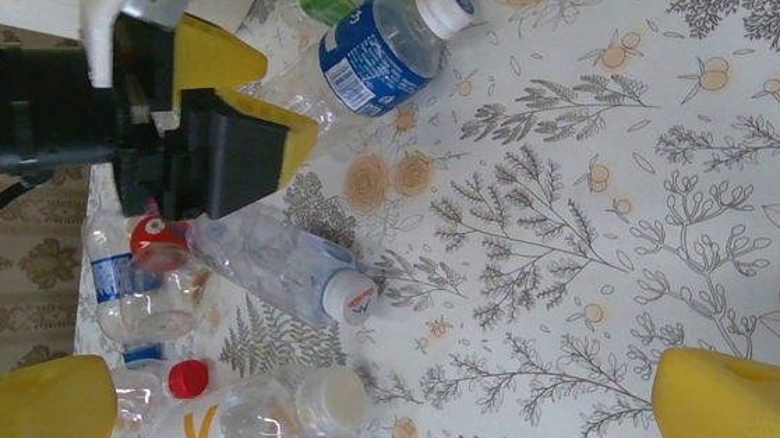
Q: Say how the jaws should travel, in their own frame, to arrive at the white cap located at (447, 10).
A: 3.9 centimeters to the right, 2.5 centimeters up, 23.9 centimeters forward
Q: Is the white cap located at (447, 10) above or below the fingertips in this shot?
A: above
